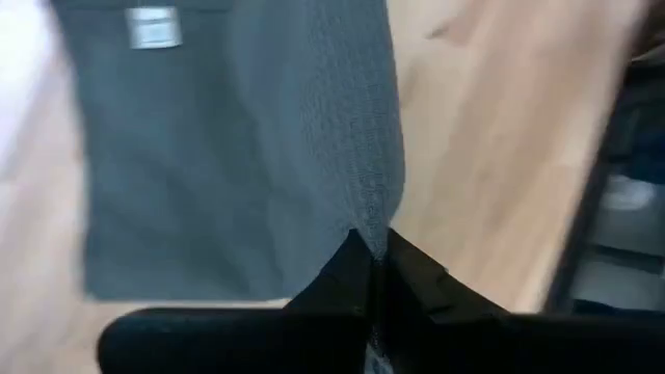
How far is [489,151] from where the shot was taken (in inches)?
9.76

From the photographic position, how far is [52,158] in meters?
0.269

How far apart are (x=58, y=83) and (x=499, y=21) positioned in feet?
1.184

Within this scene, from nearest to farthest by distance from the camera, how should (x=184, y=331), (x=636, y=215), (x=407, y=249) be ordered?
(x=184, y=331) < (x=407, y=249) < (x=636, y=215)

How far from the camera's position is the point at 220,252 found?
249 mm

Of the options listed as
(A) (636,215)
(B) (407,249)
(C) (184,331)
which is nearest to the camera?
(C) (184,331)

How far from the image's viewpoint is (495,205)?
0.243 metres

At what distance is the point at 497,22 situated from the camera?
0.853 feet

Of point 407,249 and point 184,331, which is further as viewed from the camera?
point 407,249

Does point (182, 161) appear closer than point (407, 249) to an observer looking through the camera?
No

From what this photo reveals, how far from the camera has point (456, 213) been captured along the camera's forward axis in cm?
24.4

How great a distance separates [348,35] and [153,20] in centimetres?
20.8

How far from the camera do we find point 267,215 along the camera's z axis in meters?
0.250

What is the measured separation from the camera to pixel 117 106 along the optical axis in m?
0.255

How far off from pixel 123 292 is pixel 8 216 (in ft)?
0.388

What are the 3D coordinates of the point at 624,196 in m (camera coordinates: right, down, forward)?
(0.206, 0.004, 0.237)

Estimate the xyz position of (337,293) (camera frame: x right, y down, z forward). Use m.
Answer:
(0.000, 0.020, 0.065)

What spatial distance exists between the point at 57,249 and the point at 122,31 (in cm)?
17.6

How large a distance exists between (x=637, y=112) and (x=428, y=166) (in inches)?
5.79

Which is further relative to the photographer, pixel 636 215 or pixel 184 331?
pixel 636 215

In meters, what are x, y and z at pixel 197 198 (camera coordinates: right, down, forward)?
(-0.102, 0.006, 0.250)

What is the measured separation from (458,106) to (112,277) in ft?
0.954

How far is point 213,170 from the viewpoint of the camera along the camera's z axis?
25.1 cm
